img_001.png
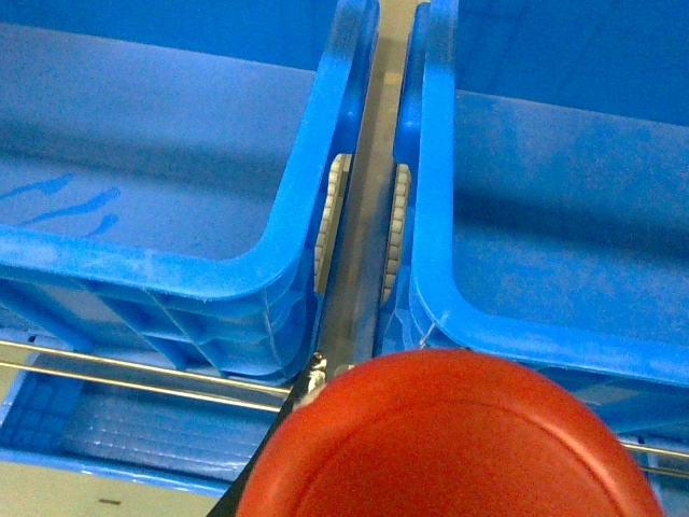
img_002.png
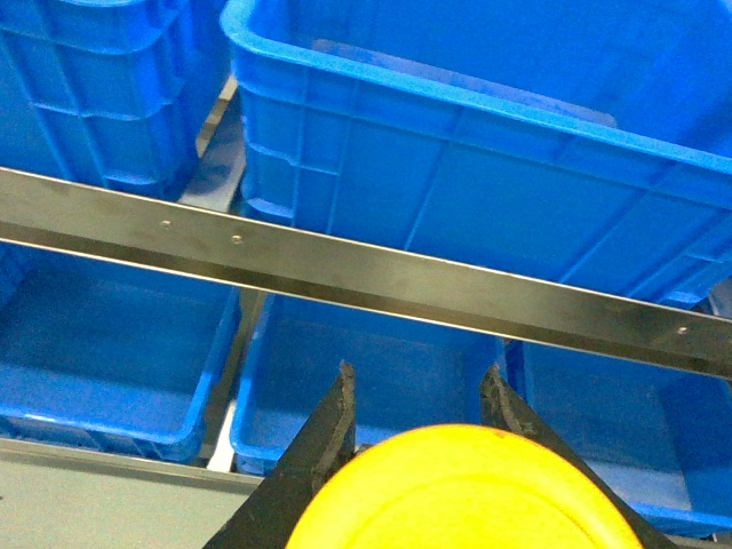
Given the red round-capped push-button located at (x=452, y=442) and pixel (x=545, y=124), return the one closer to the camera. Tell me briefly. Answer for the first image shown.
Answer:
the red round-capped push-button located at (x=452, y=442)
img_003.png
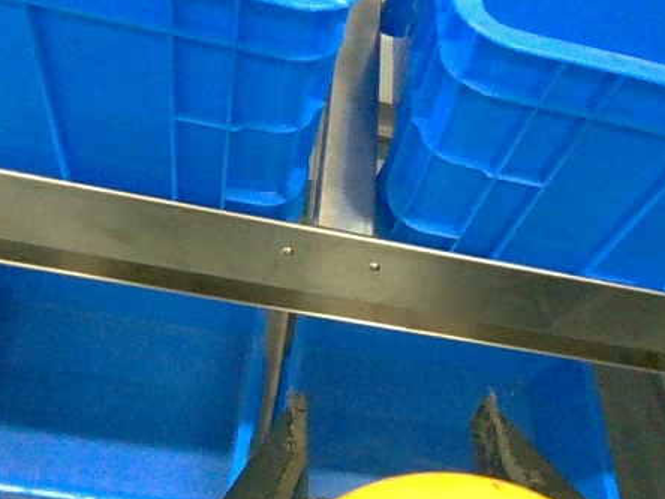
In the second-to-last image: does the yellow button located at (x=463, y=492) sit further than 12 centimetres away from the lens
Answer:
no
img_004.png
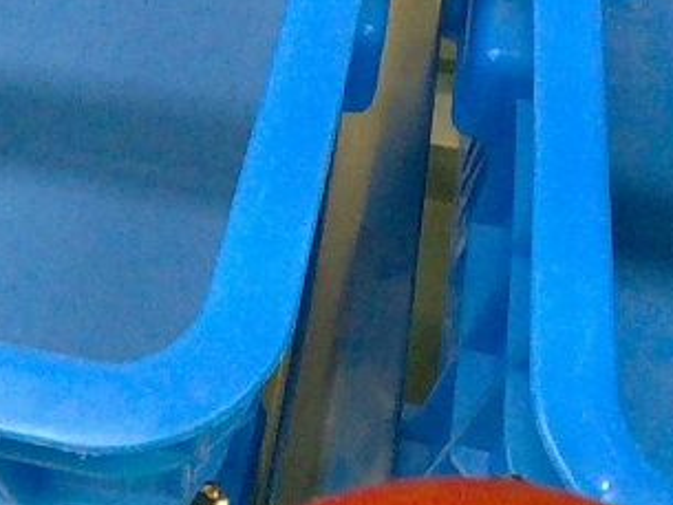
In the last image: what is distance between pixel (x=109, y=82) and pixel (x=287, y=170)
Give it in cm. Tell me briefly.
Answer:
Close to 23.7 centimetres.
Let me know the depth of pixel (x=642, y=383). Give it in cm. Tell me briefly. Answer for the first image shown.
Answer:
Depth: 16.1 centimetres.
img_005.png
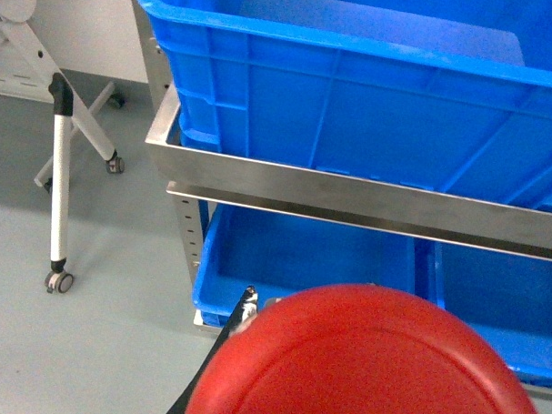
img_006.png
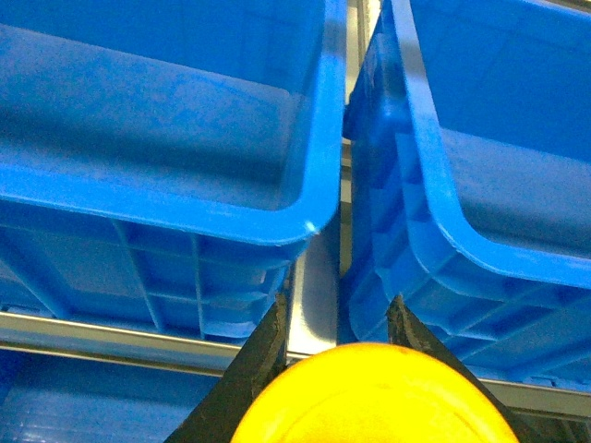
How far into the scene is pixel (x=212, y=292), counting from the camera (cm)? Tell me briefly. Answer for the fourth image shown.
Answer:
The depth is 14.3 centimetres.
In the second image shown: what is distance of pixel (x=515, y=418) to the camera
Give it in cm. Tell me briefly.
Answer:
Its depth is about 7.8 centimetres.
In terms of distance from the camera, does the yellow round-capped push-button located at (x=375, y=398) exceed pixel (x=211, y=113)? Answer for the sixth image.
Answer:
no
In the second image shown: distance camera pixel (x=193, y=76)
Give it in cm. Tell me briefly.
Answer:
Estimated at 35.8 centimetres.
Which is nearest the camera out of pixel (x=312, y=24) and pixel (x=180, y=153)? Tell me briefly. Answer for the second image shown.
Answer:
The nearer one is pixel (x=180, y=153).
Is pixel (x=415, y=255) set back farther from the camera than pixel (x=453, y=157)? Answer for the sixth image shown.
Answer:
no
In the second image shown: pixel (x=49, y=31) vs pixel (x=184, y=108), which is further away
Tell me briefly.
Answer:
The farther one is pixel (x=184, y=108).
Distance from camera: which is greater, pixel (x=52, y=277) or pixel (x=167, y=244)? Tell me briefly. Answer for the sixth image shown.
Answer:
Pixel (x=52, y=277).
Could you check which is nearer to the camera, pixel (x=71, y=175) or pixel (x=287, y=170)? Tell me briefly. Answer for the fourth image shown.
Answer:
Pixel (x=287, y=170) is the nearer one.
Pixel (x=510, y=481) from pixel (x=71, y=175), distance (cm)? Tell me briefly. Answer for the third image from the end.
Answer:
~30.4 centimetres
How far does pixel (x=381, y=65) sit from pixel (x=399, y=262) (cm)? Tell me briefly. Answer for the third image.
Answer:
The distance is about 19.1 centimetres.
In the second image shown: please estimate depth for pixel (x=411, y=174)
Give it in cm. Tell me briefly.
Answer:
I'd estimate 30.9 centimetres.
